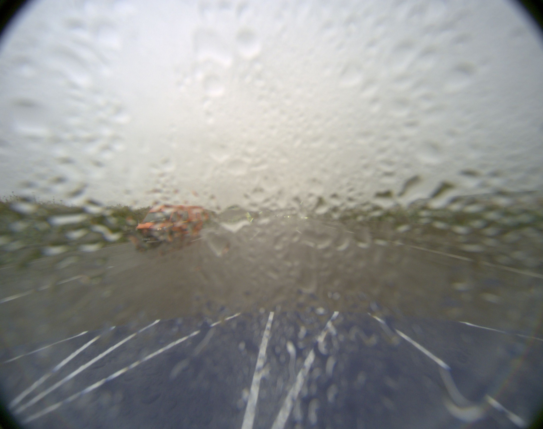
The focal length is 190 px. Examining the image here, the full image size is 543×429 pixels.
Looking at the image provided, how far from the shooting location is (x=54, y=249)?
9989 millimetres

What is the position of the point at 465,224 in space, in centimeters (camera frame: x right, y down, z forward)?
(760, 31, 750)

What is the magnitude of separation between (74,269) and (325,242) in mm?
10697

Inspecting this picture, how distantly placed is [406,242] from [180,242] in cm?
1363

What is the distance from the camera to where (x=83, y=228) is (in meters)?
15.5

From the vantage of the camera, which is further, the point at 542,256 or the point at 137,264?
the point at 137,264

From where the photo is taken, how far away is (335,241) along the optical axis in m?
10.9

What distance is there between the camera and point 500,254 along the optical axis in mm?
5743

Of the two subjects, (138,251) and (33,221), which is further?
(33,221)

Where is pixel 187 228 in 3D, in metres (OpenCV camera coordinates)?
(-6.66, 0.89, 14.92)

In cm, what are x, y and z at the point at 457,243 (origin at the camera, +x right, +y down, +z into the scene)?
(696, 102, 720)

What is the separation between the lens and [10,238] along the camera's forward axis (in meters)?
10.9

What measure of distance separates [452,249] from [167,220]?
14.9m

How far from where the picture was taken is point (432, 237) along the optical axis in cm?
829

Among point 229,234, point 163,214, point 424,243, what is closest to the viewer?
point 424,243

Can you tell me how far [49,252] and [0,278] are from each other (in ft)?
23.1

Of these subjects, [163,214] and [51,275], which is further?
[163,214]

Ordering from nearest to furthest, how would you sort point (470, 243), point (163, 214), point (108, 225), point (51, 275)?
point (51, 275)
point (470, 243)
point (163, 214)
point (108, 225)

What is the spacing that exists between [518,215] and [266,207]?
26.8ft

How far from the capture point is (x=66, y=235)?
13.7 meters

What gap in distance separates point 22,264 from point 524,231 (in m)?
19.1

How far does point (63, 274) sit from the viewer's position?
615cm

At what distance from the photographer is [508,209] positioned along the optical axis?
6151 millimetres
